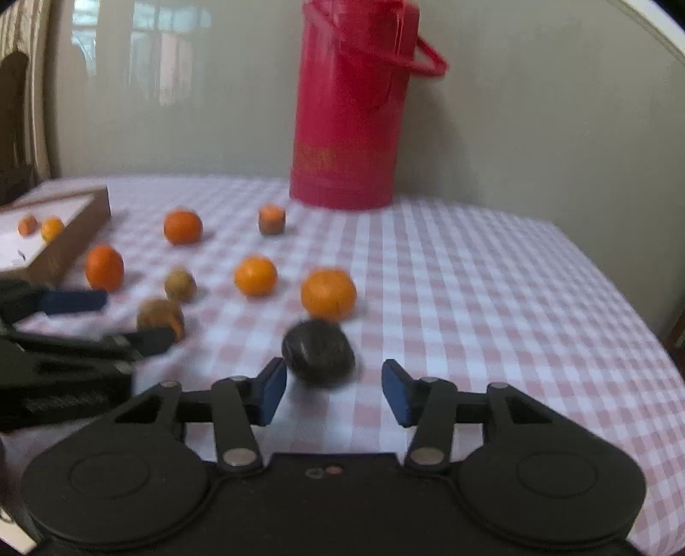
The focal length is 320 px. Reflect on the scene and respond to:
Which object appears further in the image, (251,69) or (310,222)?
(251,69)

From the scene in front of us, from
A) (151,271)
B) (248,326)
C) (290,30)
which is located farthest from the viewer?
(290,30)

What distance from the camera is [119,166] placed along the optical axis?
55.2 centimetres

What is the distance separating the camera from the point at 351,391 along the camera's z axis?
17.9 cm

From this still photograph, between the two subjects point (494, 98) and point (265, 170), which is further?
point (265, 170)

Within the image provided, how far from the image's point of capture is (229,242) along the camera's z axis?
317 mm

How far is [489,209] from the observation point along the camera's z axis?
1.688ft

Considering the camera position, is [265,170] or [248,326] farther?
[265,170]

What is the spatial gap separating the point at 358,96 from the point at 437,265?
0.22 metres

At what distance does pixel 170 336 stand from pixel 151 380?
33mm

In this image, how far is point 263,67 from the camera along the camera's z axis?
433 mm

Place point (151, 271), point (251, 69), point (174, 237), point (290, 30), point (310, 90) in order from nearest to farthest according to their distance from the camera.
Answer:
point (151, 271)
point (174, 237)
point (310, 90)
point (290, 30)
point (251, 69)

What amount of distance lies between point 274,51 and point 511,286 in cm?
49.9

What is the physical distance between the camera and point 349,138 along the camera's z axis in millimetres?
360

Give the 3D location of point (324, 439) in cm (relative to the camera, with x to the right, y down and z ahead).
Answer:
(-0.6, 7.7, 15.2)

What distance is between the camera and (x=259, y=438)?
0.15 metres

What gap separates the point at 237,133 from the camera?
0.50m

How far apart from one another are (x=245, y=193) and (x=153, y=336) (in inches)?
13.18

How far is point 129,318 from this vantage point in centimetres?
20.7

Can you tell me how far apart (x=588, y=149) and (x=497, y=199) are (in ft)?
0.75

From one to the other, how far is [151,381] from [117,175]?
2.080ft

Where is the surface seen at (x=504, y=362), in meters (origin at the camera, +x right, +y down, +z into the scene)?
(0.123, 0.053, 0.205)

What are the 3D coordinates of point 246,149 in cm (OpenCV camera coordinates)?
(-15.8, -25.2, 51.8)
